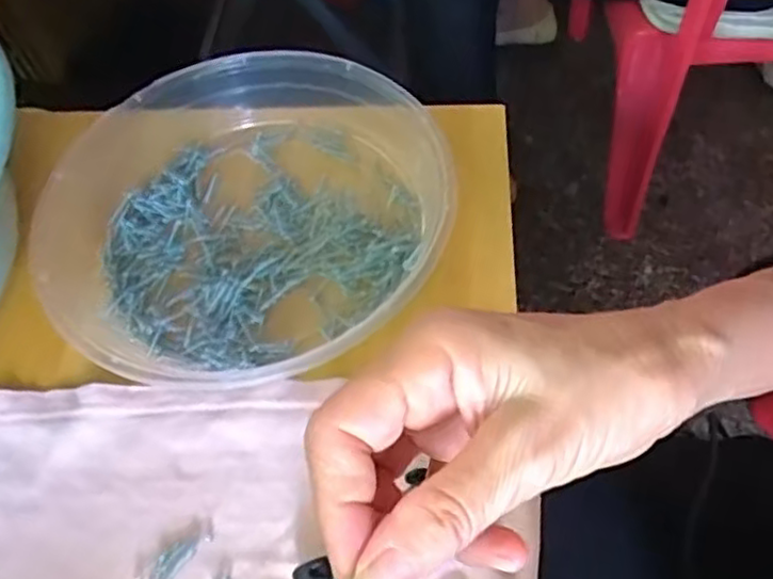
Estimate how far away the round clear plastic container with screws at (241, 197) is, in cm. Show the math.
Edges: (32, 214), (455, 211)
Actual size ≈ 22.3 cm
Size in the image = √((455 - 32)² + (214 - 211)²) = 423 px
Focal length ≈ 720 px
Distance from the camera = focal length · actual size / size in the image = 720 · 22.3 / 423 = 38.0 cm
